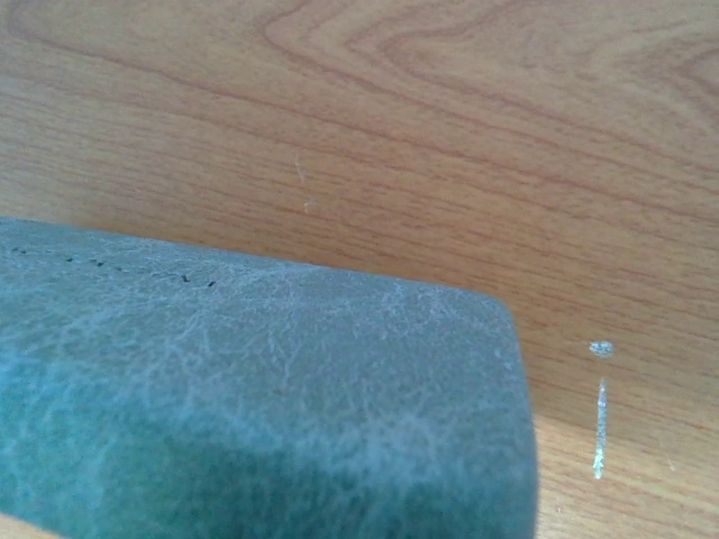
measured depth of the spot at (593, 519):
10 cm.
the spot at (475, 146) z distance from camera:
10 cm.
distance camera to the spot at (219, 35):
12 cm.
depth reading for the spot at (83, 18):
13 cm.
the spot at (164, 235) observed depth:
13 cm.
